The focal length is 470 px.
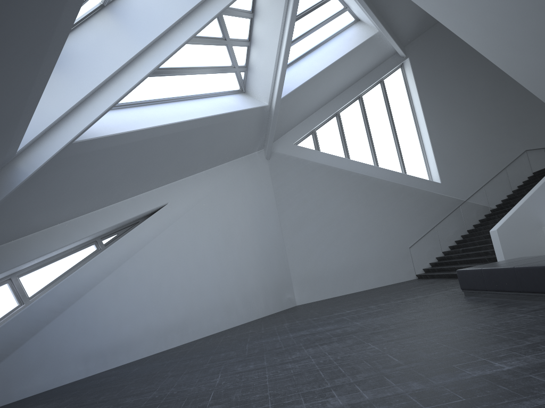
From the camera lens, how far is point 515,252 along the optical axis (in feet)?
40.9

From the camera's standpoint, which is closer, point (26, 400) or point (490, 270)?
point (26, 400)

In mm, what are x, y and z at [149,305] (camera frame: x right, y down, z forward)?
(-2869, 2373, 10989)

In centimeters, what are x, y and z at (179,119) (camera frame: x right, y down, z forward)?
(-236, -215, 1201)

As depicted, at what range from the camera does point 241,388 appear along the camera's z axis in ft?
18.1

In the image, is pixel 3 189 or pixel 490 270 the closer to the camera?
pixel 3 189

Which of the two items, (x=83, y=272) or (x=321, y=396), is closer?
(x=321, y=396)

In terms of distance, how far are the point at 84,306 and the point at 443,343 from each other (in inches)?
274

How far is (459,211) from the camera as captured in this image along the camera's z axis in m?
20.3

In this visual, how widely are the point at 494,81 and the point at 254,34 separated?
44.2 ft

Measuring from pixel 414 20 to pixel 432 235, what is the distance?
364 inches

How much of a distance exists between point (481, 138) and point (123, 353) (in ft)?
59.6

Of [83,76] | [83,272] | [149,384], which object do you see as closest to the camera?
[149,384]

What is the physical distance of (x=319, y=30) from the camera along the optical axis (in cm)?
1764

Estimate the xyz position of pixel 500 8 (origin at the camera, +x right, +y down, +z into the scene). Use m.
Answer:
(5.54, -4.77, 11.49)

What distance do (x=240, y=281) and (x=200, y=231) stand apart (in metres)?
2.21

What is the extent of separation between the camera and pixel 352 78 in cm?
1958

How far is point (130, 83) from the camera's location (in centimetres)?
907

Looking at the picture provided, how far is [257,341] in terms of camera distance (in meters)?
9.34

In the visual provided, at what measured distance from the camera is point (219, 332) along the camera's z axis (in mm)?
12941

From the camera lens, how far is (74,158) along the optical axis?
364 inches

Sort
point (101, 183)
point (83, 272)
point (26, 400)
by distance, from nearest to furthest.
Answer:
point (26, 400), point (83, 272), point (101, 183)

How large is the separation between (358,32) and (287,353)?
1488 centimetres
